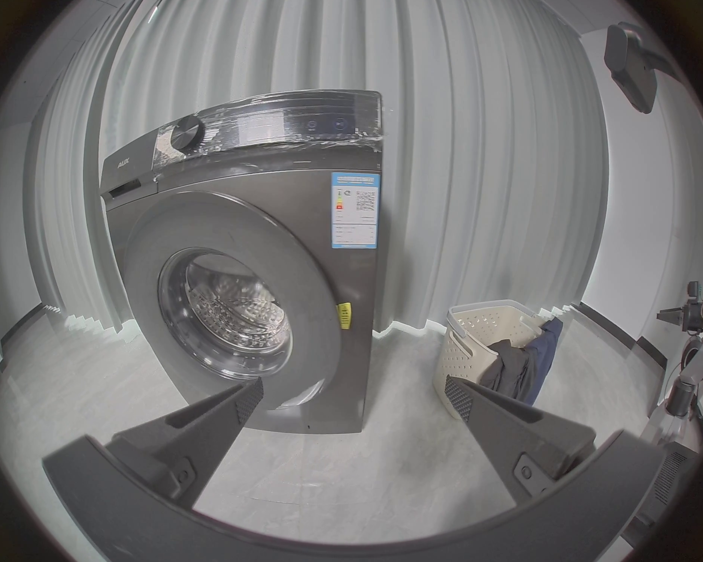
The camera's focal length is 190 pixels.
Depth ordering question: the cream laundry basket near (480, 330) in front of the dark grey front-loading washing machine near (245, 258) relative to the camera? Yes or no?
No.
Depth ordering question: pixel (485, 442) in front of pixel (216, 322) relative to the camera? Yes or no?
Yes.
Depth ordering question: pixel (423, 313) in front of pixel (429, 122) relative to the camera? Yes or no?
No.
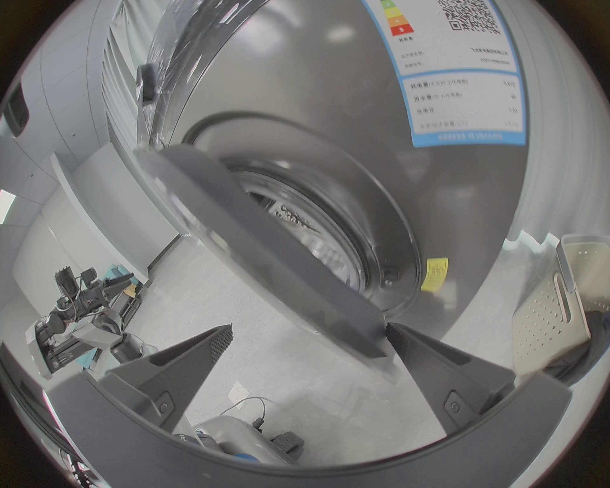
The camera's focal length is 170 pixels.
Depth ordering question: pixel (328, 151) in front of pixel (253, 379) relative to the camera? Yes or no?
Yes.
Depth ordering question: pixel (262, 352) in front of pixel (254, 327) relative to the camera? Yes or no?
Yes.
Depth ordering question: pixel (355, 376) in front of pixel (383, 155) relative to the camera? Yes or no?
No.
